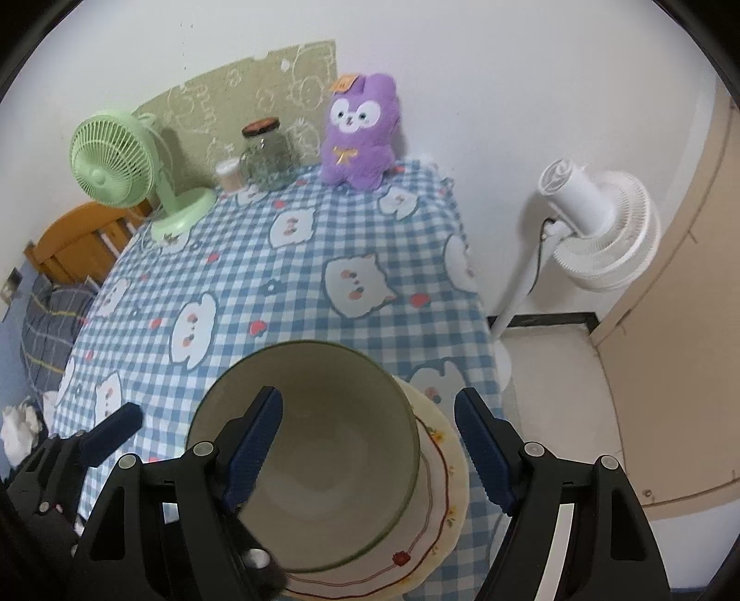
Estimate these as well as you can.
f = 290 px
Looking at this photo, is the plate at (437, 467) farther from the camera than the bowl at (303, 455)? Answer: Yes
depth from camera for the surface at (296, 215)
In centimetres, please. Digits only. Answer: 44.4
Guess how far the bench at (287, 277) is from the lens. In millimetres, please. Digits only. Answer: 361
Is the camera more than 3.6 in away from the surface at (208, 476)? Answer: No
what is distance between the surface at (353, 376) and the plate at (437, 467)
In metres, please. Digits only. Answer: 0.101
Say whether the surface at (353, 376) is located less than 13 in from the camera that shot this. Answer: Yes
